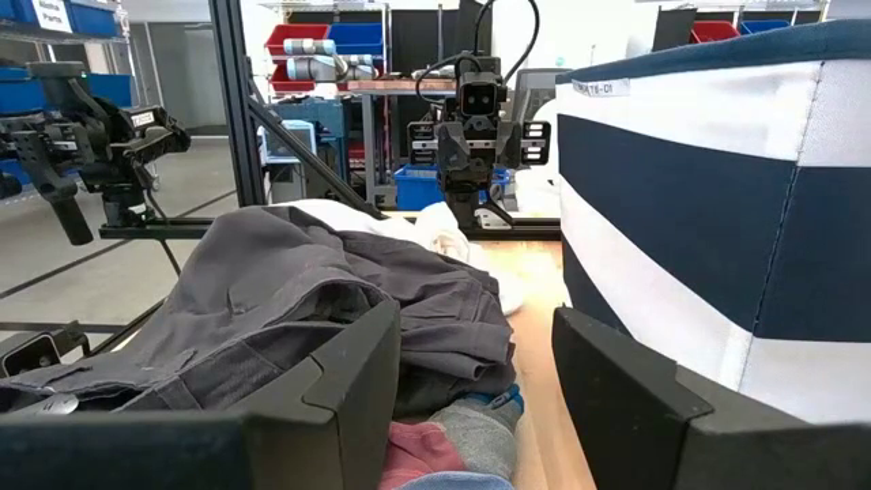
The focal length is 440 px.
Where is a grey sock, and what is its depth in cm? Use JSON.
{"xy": [479, 421], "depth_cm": 28.6}
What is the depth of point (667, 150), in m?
0.203
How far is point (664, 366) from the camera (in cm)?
7.4
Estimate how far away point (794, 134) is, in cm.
13.5
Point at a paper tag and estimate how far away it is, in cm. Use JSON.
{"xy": [609, 87], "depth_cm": 26.4}
